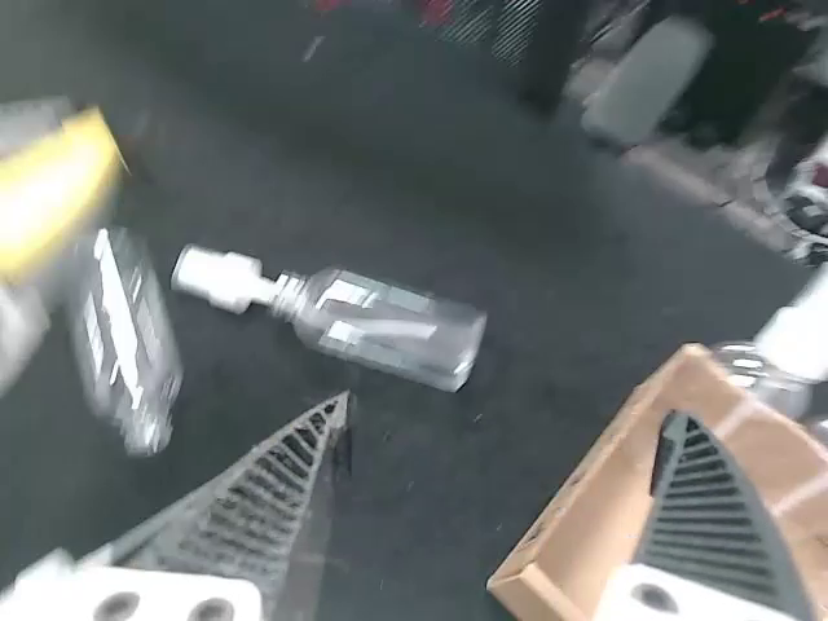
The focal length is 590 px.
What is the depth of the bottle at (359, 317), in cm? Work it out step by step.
True size: about 16.9 cm
Endpoints: (178, 261), (476, 354)
Apparent size = sqrt((476 - 178)^2 + (354 - 261)^2) = 312 px
Depth = focal length * true size / apparent size = 590 * 16.9 / 312 = 32.0 cm
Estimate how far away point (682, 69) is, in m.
0.463
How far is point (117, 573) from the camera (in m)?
0.075
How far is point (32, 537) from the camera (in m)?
0.251
